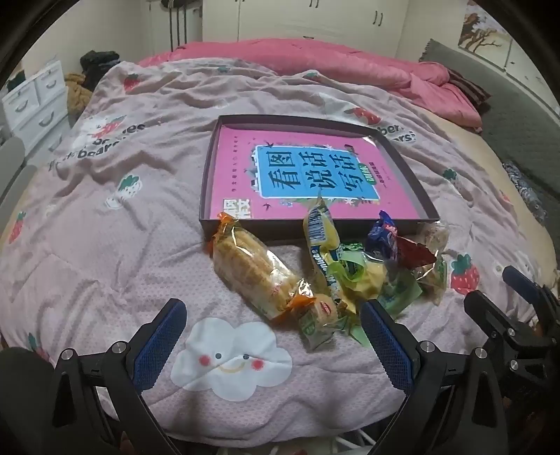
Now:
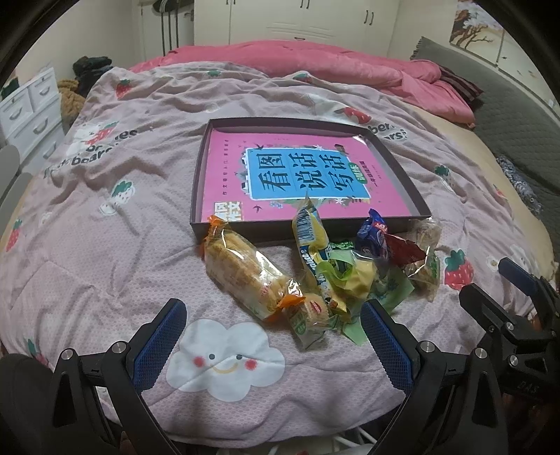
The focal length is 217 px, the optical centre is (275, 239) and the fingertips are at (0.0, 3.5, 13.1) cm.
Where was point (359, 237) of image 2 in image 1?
[371, 239]
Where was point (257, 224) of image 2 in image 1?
[267, 222]
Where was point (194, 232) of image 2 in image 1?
[203, 229]
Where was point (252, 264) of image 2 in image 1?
[263, 263]
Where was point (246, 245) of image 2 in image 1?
[257, 244]
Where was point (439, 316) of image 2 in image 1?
[445, 320]
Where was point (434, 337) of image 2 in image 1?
[439, 341]
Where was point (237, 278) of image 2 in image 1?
[246, 277]
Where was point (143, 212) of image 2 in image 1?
[150, 207]
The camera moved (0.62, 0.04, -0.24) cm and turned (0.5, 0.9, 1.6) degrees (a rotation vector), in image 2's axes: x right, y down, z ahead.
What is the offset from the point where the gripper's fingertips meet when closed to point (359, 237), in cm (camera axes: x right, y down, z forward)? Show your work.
In image 1: (371, 239)
Lens distortion: small
Corrected for the turn = (371, 239) rotated by (-0.5, -0.9, -1.6) degrees = (367, 238)
Shift in x = 367 - 359 = 8 px, too small to triangulate
Depth by eye: about 18.2 cm
Right of the camera: about 7.5 cm
Down from the camera: about -0.2 cm
Offset = (right, down, depth) - fingertips = (7.5, -0.2, 18.2) - (0.0, 3.5, 13.1) = (7.5, -3.7, 5.1) cm
Is that point where the fingertips would close? no
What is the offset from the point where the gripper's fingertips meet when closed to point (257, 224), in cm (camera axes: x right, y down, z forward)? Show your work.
In image 1: (267, 222)
Lens distortion: small
Corrected for the turn = (267, 222) rotated by (-0.5, -0.9, -1.6) degrees = (263, 224)
Shift in x = 263 - 257 = 6 px, too small to triangulate
Depth by eye: about 20.2 cm
Right of the camera = (x - centre x) * depth / focal length = (257 - 275) * 20.2 / 217 = -1.7 cm
Down from the camera = (y - centre y) * depth / focal length = (224 - 239) * 20.2 / 217 = -1.4 cm
Offset = (right, down, depth) - fingertips = (-1.7, -1.4, 20.2) - (0.0, 3.5, 13.1) = (-1.7, -4.9, 7.1) cm
Is that point where the fingertips would close? no
